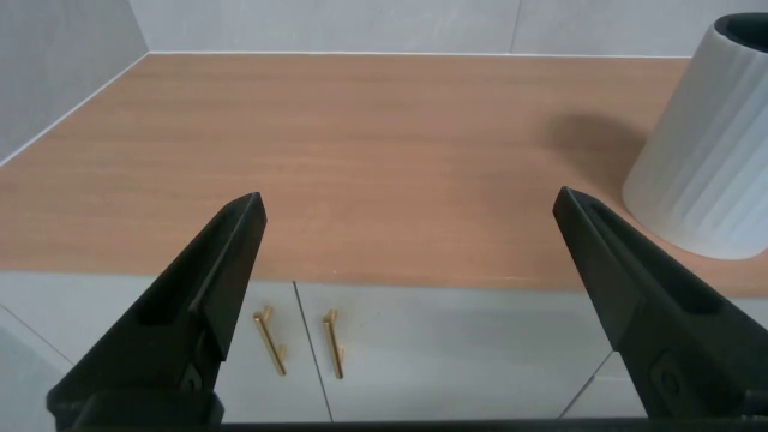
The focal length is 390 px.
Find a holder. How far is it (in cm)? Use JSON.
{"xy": [708, 144], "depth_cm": 34.7}
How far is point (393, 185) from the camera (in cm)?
49.6
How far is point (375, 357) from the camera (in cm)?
54.2
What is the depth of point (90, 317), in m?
0.507
